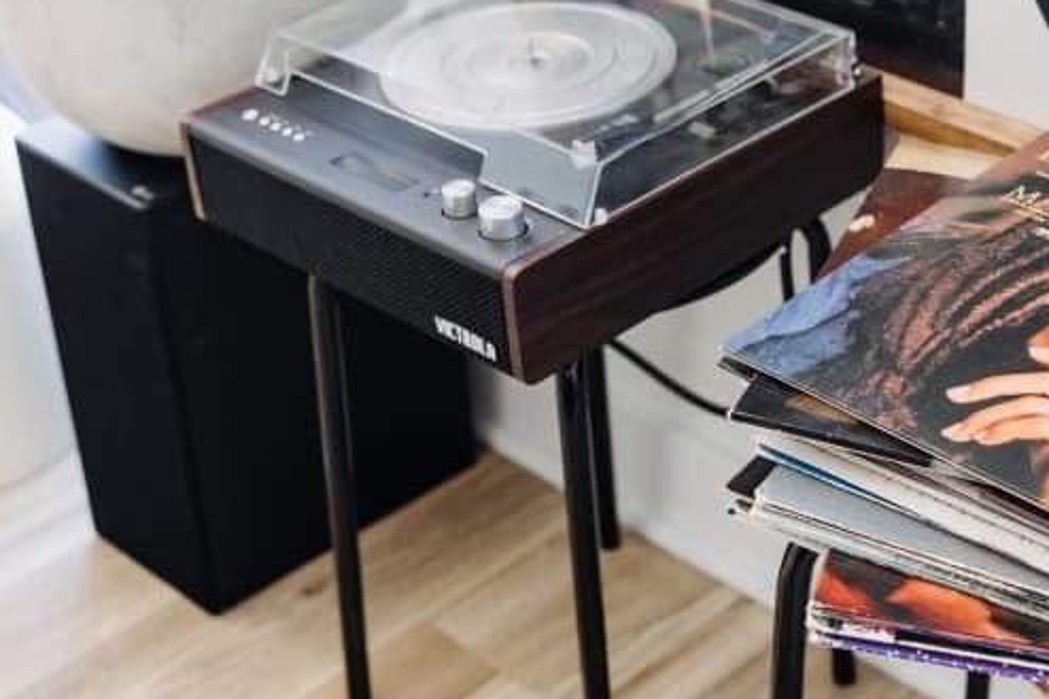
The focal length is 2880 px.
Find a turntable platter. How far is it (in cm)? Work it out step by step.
Location: (527, 64)
Opposite edges: (381, 77), (676, 49)
Span in pixels = sqrt((676 - 381)^2 + (77 - 49)^2) = 296 px
Actual span: about 18.3 cm
Depth = focal length * actual span / span in pixels = 2880 * 18.3 / 296 = 178.1 cm
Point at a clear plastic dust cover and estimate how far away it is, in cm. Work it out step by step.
Location: (568, 64)
Opposite edges: (270, 43), (848, 81)
Span in pixels = sqrt((848 - 270)^2 + (81 - 43)^2) = 579 px
Actual span: about 35.7 cm
Depth = focal length * actual span / span in pixels = 2880 * 35.7 / 579 = 177.6 cm
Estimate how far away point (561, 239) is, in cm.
162.3
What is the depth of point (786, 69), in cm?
176.2
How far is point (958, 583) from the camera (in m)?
1.417
